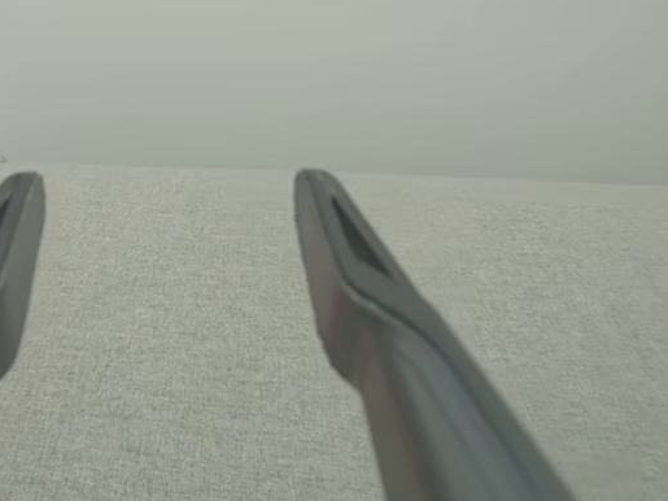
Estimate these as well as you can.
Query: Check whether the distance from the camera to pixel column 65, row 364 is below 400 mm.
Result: Yes.
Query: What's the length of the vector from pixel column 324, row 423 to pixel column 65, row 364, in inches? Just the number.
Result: 4.8
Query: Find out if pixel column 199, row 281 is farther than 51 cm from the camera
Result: No.
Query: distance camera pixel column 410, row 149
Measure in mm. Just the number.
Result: 749
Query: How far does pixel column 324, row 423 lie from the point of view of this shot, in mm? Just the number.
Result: 289
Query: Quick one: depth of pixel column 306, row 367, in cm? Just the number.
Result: 31.2
